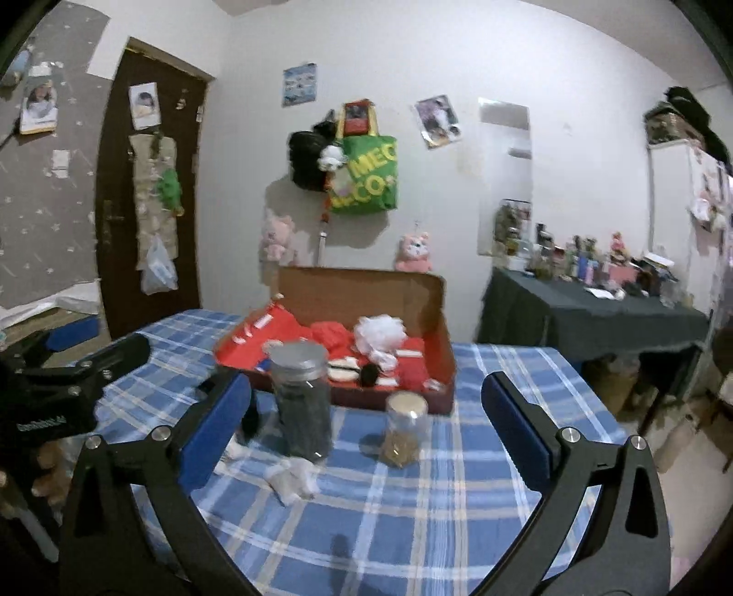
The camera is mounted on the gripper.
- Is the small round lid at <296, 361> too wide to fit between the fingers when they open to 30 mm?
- Yes
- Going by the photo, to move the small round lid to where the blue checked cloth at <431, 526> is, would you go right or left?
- Right
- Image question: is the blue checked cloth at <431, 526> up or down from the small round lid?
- Down
